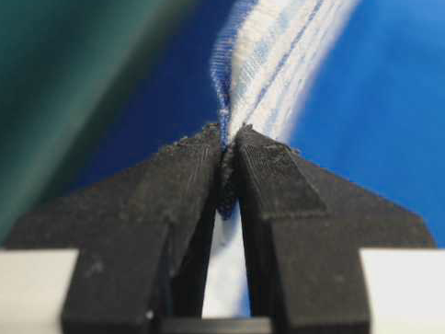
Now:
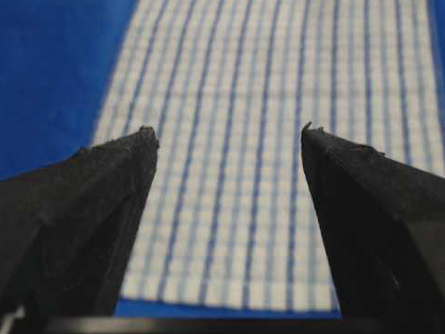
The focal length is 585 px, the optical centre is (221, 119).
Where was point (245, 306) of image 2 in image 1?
out of view
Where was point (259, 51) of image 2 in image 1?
out of view
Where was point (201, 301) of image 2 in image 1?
out of view
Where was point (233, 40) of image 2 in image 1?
out of view
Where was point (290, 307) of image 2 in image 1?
out of view
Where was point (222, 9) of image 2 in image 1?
out of view
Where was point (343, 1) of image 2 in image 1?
out of view
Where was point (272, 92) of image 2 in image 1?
out of view
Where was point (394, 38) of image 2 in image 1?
out of view
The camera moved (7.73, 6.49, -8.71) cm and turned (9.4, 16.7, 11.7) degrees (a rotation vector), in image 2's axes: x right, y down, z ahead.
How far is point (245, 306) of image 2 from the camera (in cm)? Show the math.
Same point in image 1: out of view, so can't triangulate
Depth by eye ~ 35.3 cm
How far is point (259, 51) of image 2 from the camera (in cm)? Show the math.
Same point in image 1: out of view, so can't triangulate
Depth by eye ~ 51.0 cm
